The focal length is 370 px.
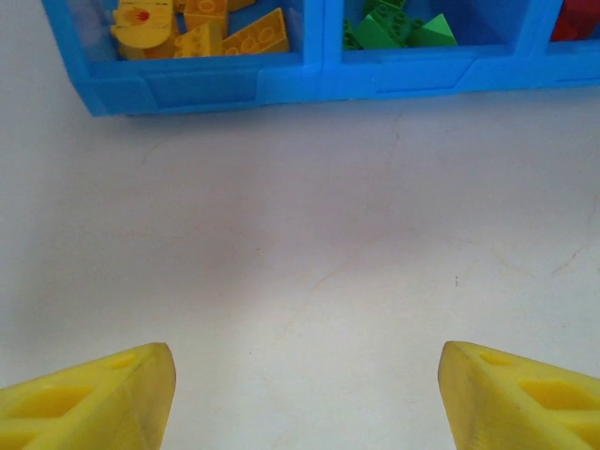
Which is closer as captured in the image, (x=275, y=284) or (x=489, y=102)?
(x=275, y=284)

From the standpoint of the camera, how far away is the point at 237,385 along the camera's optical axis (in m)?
0.209

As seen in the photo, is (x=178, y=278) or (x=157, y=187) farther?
(x=157, y=187)

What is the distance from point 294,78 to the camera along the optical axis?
241 mm

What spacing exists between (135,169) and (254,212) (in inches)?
3.53

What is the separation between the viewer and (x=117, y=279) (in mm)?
226

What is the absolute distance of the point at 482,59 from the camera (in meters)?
0.257

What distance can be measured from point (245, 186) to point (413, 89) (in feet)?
0.463

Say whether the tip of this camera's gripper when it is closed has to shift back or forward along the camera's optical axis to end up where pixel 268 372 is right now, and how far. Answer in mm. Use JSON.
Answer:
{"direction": "forward", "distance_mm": 120}

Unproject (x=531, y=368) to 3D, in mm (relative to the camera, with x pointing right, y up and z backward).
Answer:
(47, -29, -74)

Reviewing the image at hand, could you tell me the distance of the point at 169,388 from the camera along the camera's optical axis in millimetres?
92

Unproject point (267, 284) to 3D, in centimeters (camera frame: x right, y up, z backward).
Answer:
(-2.1, -3.8, -23.4)

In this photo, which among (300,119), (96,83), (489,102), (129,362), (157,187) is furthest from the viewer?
(489,102)

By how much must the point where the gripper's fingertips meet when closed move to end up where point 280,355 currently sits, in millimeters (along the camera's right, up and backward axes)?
(-13, -43, -124)

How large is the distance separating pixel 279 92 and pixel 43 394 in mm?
220

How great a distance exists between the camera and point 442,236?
26.0cm

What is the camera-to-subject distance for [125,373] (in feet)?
0.245

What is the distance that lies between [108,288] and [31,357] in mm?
52

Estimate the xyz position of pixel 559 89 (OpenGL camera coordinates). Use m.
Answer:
(0.236, 0.123, -0.332)

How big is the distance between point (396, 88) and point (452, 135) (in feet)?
0.226

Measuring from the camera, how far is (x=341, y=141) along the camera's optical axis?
11.21 inches

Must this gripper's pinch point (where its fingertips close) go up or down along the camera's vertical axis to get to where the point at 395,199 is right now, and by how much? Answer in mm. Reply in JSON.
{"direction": "up", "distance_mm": 53}

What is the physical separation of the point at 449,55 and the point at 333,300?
18.4 cm

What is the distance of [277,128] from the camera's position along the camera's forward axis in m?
0.284

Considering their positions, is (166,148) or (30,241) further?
(166,148)

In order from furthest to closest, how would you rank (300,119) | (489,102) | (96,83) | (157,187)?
(489,102) → (300,119) → (157,187) → (96,83)

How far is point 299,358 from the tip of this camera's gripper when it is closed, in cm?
13.2
